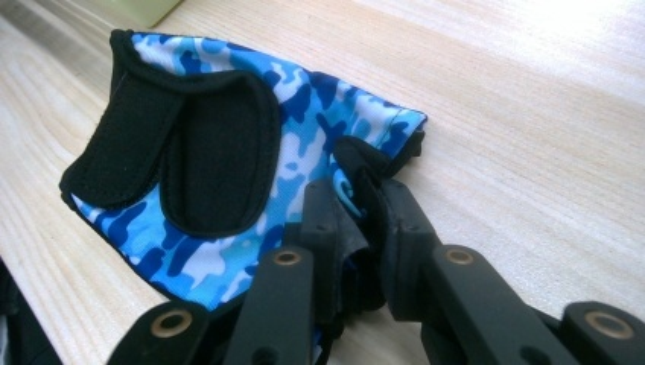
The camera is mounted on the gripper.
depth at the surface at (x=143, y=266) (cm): 9.4
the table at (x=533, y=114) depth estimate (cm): 11.7
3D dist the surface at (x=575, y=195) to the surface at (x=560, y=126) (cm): 2.6
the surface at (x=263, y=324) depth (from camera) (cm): 5.0
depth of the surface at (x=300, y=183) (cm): 9.5
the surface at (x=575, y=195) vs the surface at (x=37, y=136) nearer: surface at (x=575, y=195)
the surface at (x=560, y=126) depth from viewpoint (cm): 11.3
